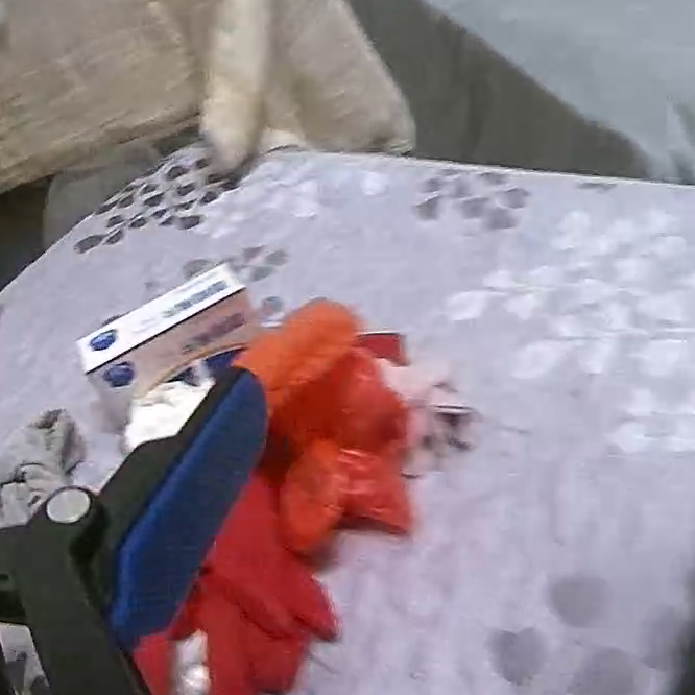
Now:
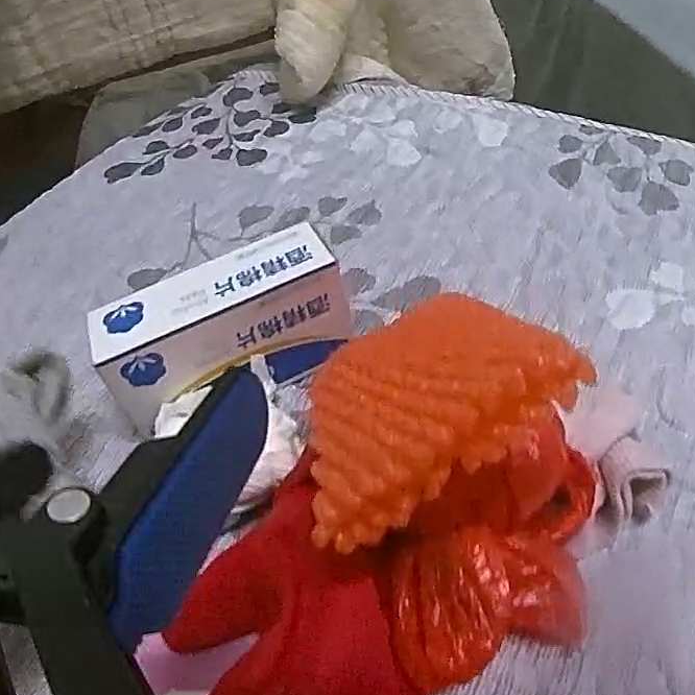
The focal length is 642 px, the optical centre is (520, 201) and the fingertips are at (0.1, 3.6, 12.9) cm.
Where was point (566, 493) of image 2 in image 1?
[392, 423]
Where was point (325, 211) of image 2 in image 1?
[247, 258]
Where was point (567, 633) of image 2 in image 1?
[401, 523]
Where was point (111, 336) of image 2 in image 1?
[95, 353]
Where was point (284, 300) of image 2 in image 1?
[210, 318]
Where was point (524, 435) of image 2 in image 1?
[352, 377]
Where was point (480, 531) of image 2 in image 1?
[323, 444]
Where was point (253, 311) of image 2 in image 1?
[189, 328]
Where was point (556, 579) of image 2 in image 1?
[378, 475]
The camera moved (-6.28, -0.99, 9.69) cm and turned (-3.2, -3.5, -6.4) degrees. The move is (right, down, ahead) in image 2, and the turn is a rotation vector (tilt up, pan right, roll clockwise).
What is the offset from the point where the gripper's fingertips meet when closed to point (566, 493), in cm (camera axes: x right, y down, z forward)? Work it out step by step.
In image 1: (392, 423)
Lens distortion: too large to triangulate
Estimated depth ≈ 17.3 cm
Right of the camera ≈ 1.3 cm
Down from the camera ≈ 8.5 cm
From the fingertips = (right, down, depth) - fingertips = (1.3, 8.5, 17.3) - (0.1, 3.6, 12.9) = (1.2, 4.9, 4.4) cm
Between the fingers? no
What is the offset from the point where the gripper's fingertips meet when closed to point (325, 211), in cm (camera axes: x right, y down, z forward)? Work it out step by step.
In image 1: (247, 258)
Lens distortion: too large to triangulate
Estimated depth ≈ 35.1 cm
Right of the camera ≈ -11.0 cm
Down from the camera ≈ 0.5 cm
From the fingertips = (right, down, depth) - fingertips = (-11.0, 0.5, 35.1) - (0.1, 3.6, 12.9) = (-11.1, -3.1, 22.2) cm
Between the fingers? no
